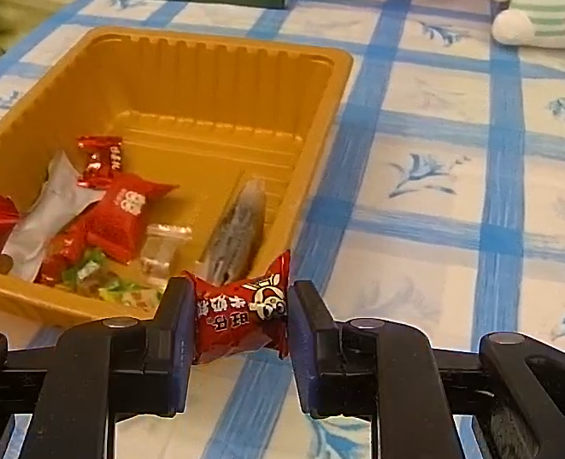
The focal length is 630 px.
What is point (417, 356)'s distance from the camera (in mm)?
90

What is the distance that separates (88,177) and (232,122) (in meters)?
0.125

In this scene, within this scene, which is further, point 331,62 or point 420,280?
point 331,62

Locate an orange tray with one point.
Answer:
(311, 80)

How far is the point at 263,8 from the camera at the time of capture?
65.6cm

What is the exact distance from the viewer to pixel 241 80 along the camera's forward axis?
47.9 centimetres

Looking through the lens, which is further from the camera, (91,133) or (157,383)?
(91,133)

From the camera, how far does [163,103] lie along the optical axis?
504 mm

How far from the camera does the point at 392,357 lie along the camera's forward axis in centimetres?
9.1

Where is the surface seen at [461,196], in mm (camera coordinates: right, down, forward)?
(125, -21, 436)

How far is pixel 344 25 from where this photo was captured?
2.045 feet

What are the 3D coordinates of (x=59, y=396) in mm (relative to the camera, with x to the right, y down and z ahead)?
(-28, 22, 76)

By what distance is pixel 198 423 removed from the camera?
0.314 metres

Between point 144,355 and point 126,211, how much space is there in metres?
0.310

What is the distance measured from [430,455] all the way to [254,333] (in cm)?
7.9

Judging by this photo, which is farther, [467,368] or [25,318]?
[25,318]

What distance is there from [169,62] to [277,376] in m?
0.272

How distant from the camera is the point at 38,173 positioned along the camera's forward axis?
0.422 meters

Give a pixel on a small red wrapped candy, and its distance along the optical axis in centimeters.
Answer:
(238, 308), 14.2 centimeters
